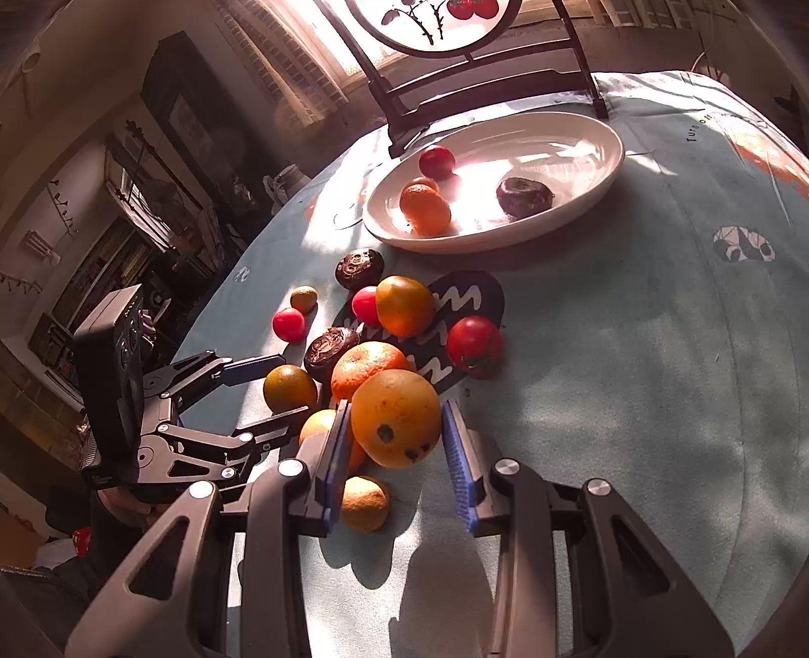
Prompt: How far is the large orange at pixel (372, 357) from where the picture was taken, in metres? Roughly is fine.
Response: approx. 0.16 metres

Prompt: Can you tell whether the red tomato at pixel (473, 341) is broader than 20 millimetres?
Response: yes

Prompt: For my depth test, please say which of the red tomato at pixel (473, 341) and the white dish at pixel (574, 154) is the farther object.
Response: the white dish

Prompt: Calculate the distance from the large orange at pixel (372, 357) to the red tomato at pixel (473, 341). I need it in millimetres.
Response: approx. 53 millimetres

